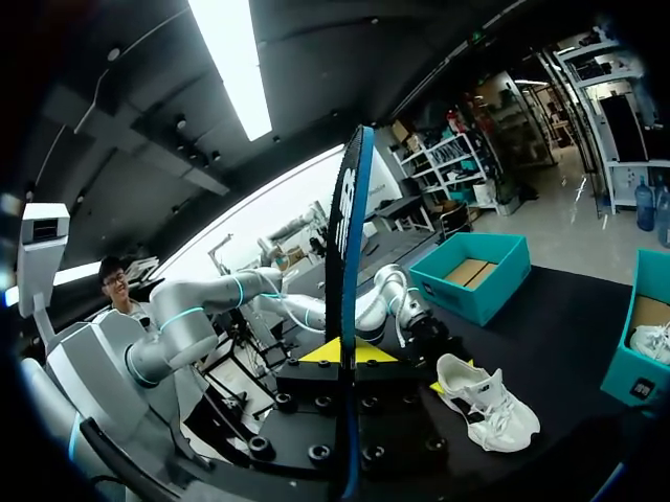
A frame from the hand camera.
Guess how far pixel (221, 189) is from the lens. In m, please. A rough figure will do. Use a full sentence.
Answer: The camera is separated from pixel (221, 189) by 4.0 m.
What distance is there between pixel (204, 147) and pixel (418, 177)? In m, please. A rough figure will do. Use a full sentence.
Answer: The Euclidean distance from pixel (204, 147) to pixel (418, 177) measures 4.4 m.
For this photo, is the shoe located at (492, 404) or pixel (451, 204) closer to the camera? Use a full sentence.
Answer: Of pixel (451, 204) and the shoe located at (492, 404), the one nearer the lens is the shoe located at (492, 404).
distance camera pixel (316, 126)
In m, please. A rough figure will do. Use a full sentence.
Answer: The distance from the camera to pixel (316, 126) is 4.5 m.
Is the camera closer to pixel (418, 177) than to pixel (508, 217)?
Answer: Nope.
